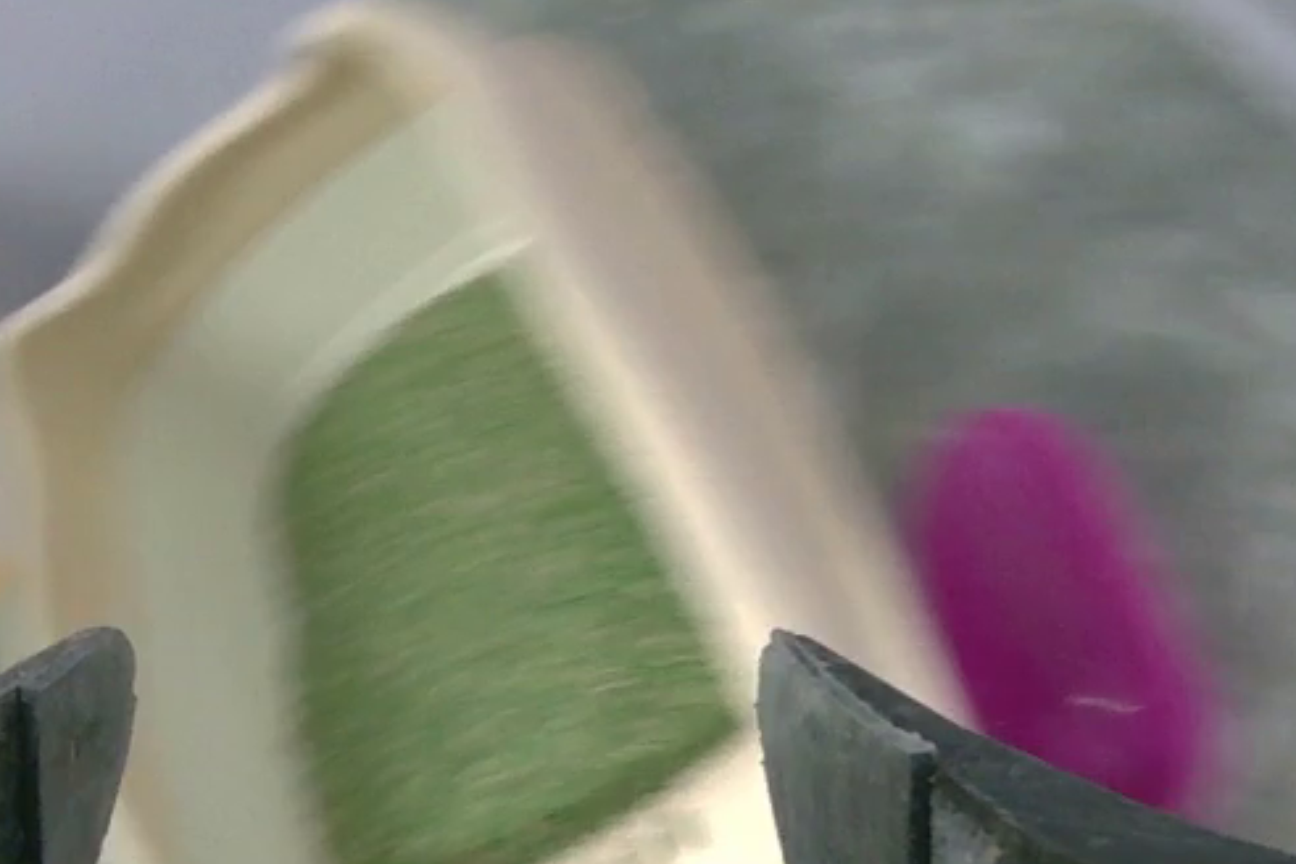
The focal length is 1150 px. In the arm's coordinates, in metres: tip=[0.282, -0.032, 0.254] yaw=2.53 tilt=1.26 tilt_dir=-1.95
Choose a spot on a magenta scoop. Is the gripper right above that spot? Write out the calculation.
Magenta scoop: pixel (1031, 551)
Where the gripper would land: (950, 786)
Gap right in the picture ~ 0.040 m
Gap up in the picture ~ 0.053 m
Picture right, in the arm's axes = (cos(yaw), sin(yaw)) = (cos(2.53), sin(2.53)) = (-0.819, 0.574)
Picture up, in the arm's axes = (-sin(yaw), cos(yaw)) = (-0.574, -0.819)
Move = gap right * picture right + gap up * picture up = 0.040 * (-0.819, 0.574) + 0.053 * (-0.574, -0.819) = (-0.063, -0.020) m
New position = tip + move = (0.282, -0.032) + (-0.063, -0.020) = (0.219, -0.052) m
Length of the move = sqrt((-0.063)**2 + (-0.020)**2) = 0.066 m
Lined up (within 0.02 m)? 0.066 >= 0.02, so no
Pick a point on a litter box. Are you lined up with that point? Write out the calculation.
Litter box: pixel (433, 190)
Where the gripper would land: (950, 786)
Gap right in the picture ~ -0.163 m
Gap up in the picture ~ 0.241 m
Picture right, in the arm's axes = (cos(yaw), sin(yaw)) = (cos(2.53), sin(2.53)) = (-0.819, 0.574)
Picture up, in the arm's axes = (-sin(yaw), cos(yaw)) = (-0.574, -0.819)
Move = gap right * picture right + gap up * picture up = -0.163 * (-0.819, 0.574) + 0.241 * (-0.574, -0.819) = (-0.005, -0.291) m
New position = tip + move = (0.282, -0.032) + (-0.005, -0.291) = (0.277, -0.323) m
Length of the move = sqrt((-0.005)**2 + (-0.291)**2) = 0.291 m
Lined up (within 0.02 m)? 0.291 >= 0.02, so no
